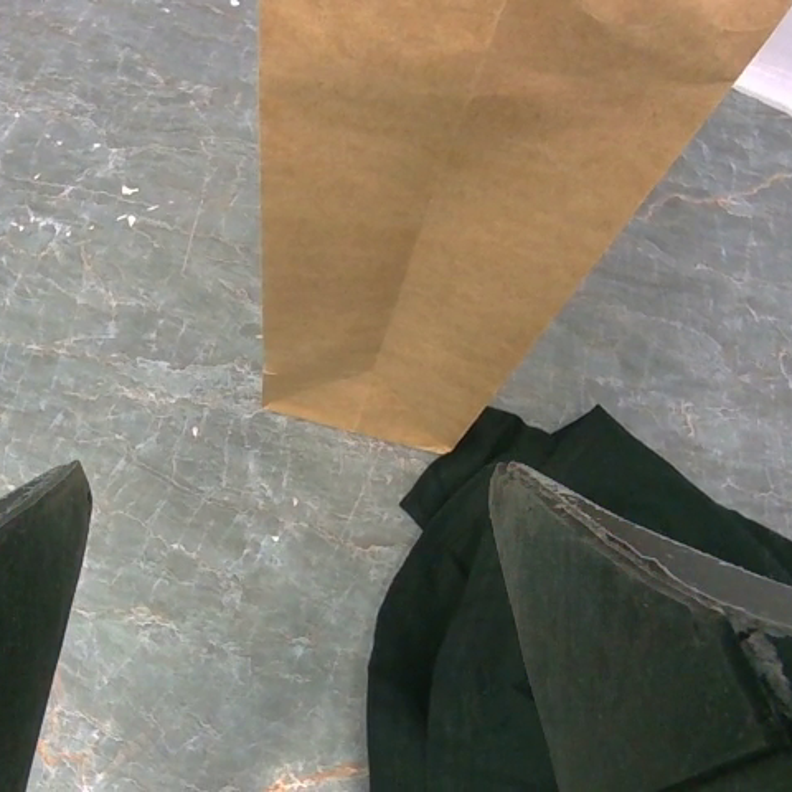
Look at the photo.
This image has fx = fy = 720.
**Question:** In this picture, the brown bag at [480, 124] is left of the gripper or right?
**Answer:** right

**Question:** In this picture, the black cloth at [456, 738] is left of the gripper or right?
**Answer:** right

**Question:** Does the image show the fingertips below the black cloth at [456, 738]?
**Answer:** no

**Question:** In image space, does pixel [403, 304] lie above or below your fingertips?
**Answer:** above

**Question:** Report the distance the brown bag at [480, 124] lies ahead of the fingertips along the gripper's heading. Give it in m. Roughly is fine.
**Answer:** 0.11 m

